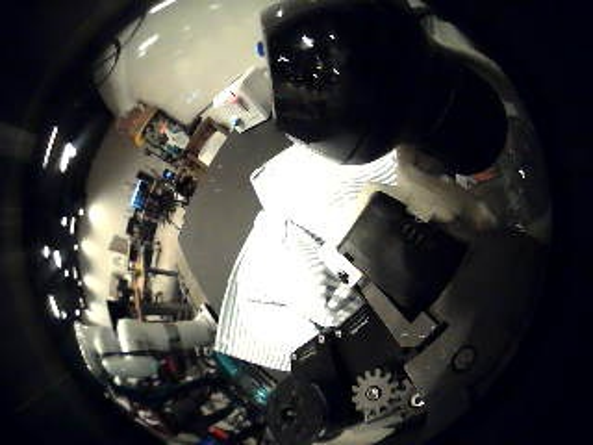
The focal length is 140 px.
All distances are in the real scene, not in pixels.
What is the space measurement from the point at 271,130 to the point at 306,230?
1.288 ft

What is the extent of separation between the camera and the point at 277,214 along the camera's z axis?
283 mm

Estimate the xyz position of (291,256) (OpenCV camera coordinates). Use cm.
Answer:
(-0.6, 6.3, 22.8)

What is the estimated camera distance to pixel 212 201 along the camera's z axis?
0.46 m

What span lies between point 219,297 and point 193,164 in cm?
127.1

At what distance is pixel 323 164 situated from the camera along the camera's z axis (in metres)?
0.27

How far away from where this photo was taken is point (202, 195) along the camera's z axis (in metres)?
0.52

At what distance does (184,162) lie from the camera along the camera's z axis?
1003 mm

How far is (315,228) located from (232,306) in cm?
24.4

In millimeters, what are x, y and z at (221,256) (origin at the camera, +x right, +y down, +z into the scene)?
(-198, 101, 341)

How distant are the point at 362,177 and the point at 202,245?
19.08 inches

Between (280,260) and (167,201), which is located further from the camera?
(167,201)

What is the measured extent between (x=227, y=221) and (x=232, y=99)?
0.43m

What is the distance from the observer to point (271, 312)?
209 millimetres

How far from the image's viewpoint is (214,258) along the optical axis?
35.4 centimetres

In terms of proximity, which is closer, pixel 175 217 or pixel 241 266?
pixel 241 266

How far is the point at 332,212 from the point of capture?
0.23m

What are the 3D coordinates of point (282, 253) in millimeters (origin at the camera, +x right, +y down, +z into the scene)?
(-23, 60, 242)

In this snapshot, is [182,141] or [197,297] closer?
[182,141]

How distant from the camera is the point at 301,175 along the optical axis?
286mm

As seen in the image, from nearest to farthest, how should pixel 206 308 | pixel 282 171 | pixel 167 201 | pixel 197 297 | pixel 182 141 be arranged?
pixel 282 171, pixel 206 308, pixel 182 141, pixel 197 297, pixel 167 201

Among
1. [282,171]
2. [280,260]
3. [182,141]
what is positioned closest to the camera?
[280,260]

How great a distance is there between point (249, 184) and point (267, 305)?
30.7cm
